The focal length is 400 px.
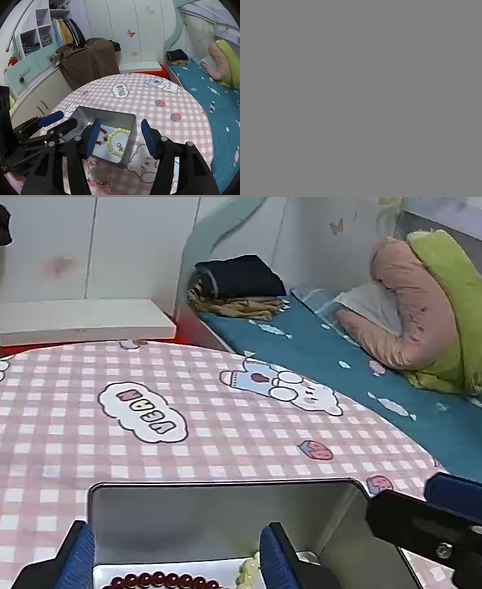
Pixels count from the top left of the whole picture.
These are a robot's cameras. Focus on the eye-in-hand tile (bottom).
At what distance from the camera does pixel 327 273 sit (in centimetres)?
185.9

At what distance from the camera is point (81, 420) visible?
302 millimetres

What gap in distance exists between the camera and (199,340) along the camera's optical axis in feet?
4.687

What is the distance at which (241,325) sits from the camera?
137.1 cm

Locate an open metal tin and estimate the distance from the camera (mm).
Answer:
(214, 511), 192 mm

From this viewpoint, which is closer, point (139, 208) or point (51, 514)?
point (51, 514)

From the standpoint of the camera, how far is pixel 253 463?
0.309 m

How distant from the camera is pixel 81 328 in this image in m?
1.193

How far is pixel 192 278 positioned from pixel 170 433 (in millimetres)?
1269

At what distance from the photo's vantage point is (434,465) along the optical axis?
1.236 ft

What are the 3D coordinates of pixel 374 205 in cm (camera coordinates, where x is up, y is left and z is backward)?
(94.4, -70.1, -176.6)

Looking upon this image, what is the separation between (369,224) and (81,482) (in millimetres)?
1977

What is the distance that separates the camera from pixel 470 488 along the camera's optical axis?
16.4 centimetres

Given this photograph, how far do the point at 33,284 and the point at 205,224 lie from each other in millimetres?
697

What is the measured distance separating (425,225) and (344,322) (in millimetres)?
800

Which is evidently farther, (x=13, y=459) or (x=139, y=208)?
(x=139, y=208)

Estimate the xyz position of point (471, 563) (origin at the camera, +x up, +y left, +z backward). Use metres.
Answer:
(-0.048, -0.072, -0.097)

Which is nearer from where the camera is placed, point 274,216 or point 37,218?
point 37,218
